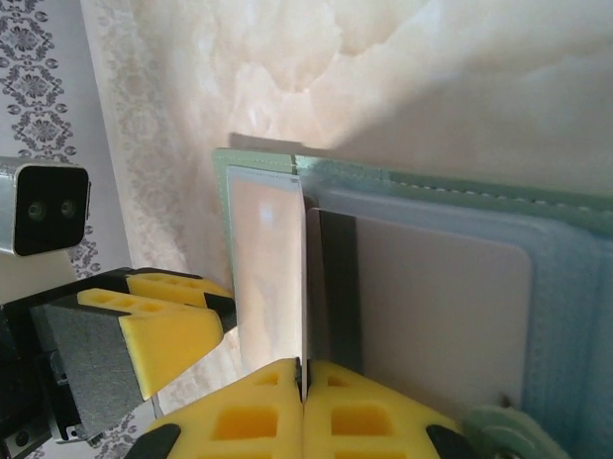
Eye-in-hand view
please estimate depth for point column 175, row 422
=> Maybe 6.4 centimetres.
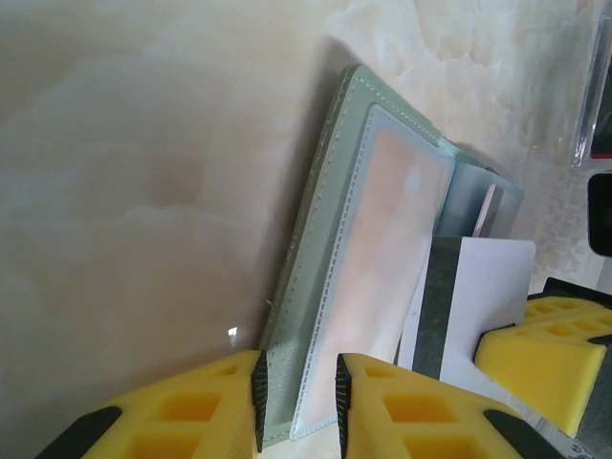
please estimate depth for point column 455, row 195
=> Maybe 13.7 centimetres.
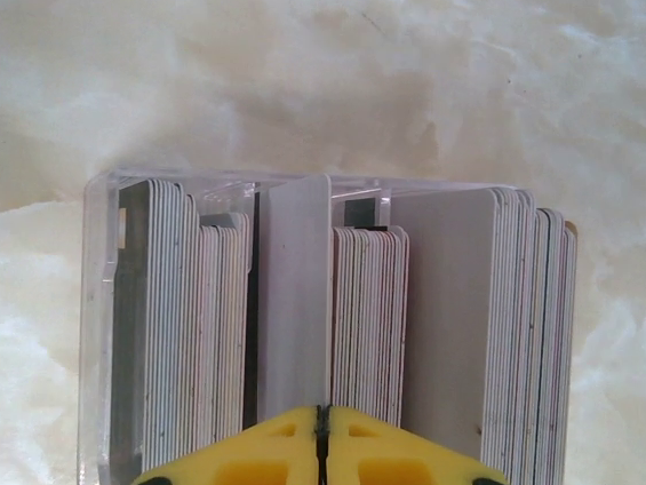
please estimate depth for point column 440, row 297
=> Maybe 9.8 centimetres.
